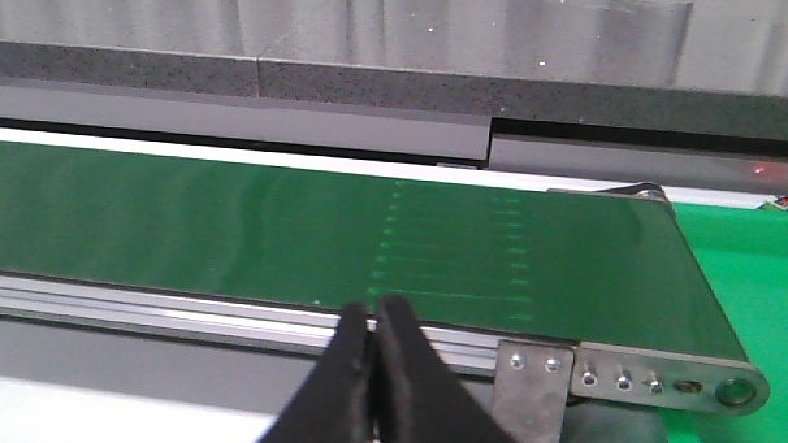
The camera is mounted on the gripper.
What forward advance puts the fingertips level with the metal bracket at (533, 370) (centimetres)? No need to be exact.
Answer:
~15 cm.
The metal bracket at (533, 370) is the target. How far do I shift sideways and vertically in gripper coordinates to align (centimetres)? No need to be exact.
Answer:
7 cm right; 12 cm down.
